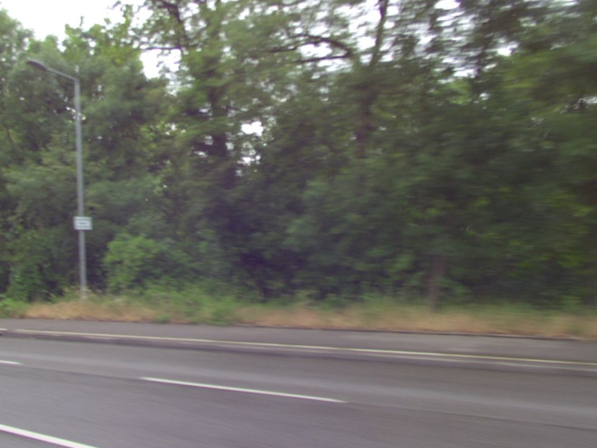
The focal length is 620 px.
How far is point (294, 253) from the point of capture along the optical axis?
18.7 meters

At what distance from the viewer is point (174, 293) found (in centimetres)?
1987

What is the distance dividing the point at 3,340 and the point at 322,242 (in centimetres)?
907

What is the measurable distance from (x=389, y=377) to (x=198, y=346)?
472cm

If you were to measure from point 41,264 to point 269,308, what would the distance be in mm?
11026

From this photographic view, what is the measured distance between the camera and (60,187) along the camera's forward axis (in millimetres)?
21130

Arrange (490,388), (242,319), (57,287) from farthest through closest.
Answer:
(57,287)
(242,319)
(490,388)

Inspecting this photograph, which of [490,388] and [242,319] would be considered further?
[242,319]

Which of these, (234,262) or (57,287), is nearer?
(234,262)

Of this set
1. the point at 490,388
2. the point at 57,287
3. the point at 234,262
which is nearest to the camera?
the point at 490,388

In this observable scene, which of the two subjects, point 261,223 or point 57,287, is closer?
point 261,223

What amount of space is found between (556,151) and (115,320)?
1172 cm

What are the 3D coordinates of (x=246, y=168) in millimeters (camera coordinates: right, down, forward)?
(-1640, -1682, 19634)

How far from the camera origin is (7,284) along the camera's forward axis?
23299 mm

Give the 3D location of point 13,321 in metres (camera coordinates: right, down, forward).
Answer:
(-9.46, 3.11, 19.35)

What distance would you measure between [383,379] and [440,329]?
4.81m

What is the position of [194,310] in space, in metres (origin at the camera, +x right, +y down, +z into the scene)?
(-2.78, 2.26, 16.62)

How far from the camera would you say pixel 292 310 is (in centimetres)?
1565

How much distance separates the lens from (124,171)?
25.0m

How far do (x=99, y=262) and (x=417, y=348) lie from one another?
14671 mm

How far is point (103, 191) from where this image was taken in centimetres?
2264

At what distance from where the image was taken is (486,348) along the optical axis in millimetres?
11238

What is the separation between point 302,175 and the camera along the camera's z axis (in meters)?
19.0
